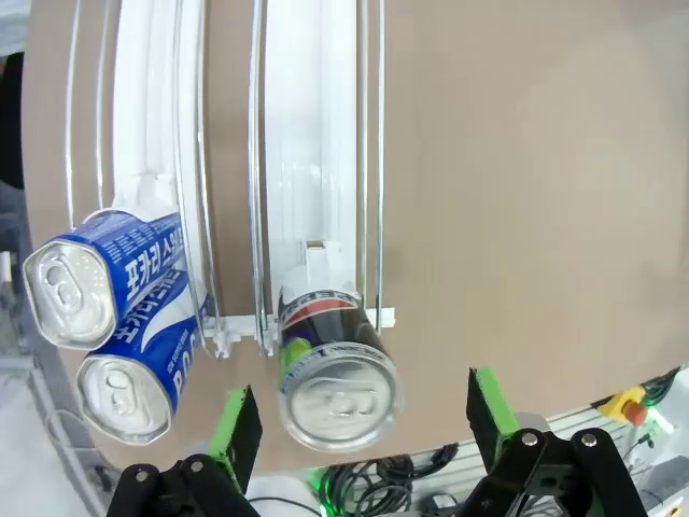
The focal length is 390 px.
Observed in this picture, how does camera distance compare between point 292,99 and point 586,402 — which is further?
point 586,402

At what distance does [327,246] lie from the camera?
28.2 cm

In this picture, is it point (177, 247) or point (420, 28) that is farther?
point (420, 28)

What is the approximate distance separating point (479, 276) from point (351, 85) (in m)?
0.189

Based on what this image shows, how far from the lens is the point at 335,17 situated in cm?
24.1

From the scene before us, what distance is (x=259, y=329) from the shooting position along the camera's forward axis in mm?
300

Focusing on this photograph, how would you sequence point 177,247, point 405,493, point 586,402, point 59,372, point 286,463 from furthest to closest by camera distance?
point 59,372 > point 405,493 > point 586,402 > point 286,463 > point 177,247

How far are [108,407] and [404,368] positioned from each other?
9.72 inches

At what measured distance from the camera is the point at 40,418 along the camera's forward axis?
45.31 inches

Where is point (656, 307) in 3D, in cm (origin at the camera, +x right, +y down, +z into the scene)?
(38.4, 3.7, 38.5)

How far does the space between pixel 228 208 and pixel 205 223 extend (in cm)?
2.1

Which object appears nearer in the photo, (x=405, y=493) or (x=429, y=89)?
(x=429, y=89)

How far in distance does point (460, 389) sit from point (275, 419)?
17.7 centimetres

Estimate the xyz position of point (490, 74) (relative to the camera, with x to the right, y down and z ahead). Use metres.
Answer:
(0.113, -0.166, 0.275)

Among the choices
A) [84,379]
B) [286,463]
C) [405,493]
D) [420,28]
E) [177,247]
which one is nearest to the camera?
[84,379]

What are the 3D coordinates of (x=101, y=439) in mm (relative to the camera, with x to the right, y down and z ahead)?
(-249, 161, 308)

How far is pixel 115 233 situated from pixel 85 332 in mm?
49

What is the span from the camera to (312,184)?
0.273 m

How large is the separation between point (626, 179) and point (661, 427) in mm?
604

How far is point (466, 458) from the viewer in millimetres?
575

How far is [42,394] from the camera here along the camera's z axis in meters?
1.152

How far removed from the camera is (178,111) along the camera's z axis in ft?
0.792

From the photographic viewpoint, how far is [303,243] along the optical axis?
284mm
